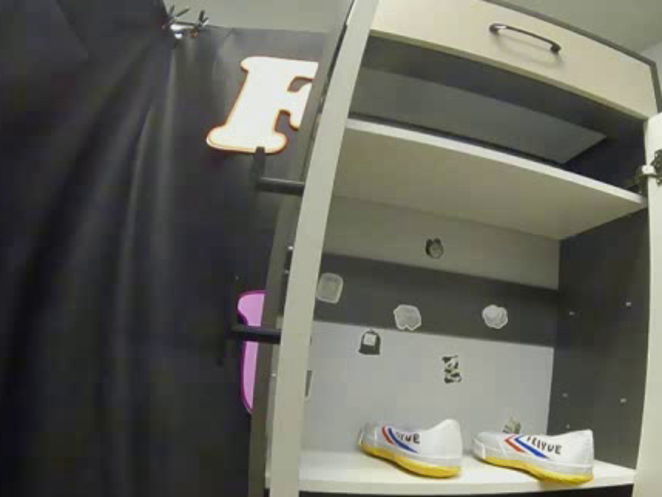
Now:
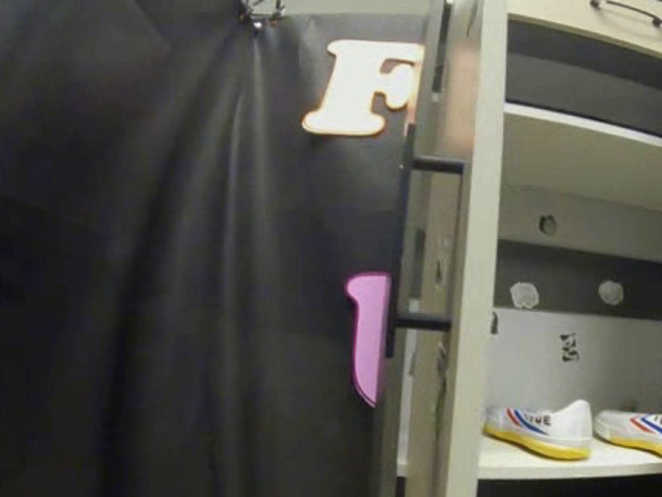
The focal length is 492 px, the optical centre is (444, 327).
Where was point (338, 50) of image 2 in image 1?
[251, 65]
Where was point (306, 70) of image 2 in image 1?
[217, 84]
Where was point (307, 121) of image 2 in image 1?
[212, 136]
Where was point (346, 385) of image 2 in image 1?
[234, 401]
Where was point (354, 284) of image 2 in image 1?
[244, 301]
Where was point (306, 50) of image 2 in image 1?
[220, 64]
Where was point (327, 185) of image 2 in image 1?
[226, 201]
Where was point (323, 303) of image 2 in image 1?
[216, 318]
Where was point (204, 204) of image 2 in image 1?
[106, 214]
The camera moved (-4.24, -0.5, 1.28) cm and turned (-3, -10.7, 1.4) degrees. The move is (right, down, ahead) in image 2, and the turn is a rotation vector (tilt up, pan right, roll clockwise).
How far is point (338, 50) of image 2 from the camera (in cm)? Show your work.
In image 1: (251, 65)
Lens distortion: too large to triangulate
Estimated depth ≈ 97.5 cm
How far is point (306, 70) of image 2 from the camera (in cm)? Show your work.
In image 1: (217, 84)
Lens distortion: too large to triangulate
Estimated depth ≈ 97.4 cm
